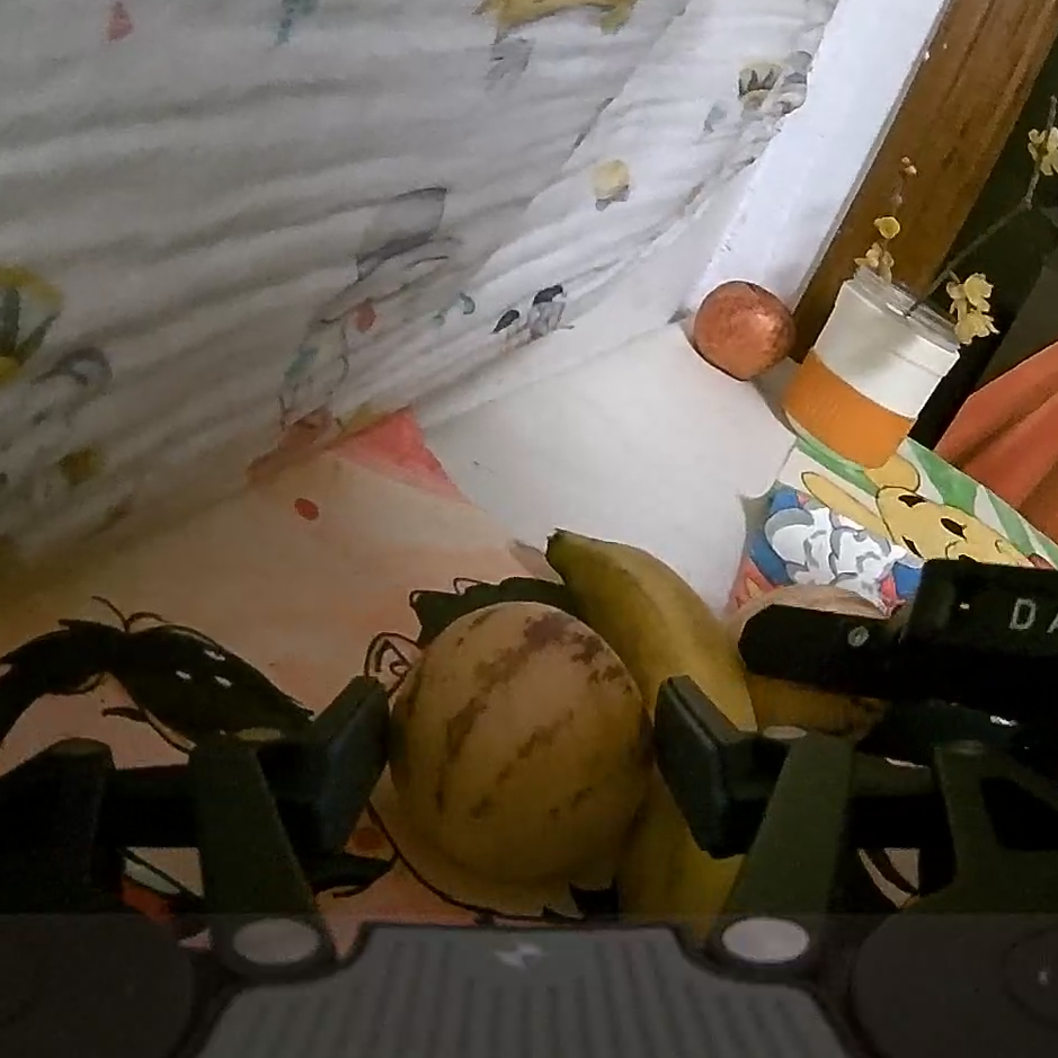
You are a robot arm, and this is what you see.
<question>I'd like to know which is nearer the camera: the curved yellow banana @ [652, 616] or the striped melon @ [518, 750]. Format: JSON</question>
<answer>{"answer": "striped melon"}</answer>
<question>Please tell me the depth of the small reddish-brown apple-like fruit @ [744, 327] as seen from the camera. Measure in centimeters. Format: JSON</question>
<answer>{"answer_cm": 49.6}</answer>
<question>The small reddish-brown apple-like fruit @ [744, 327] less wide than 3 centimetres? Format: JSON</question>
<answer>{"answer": false}</answer>
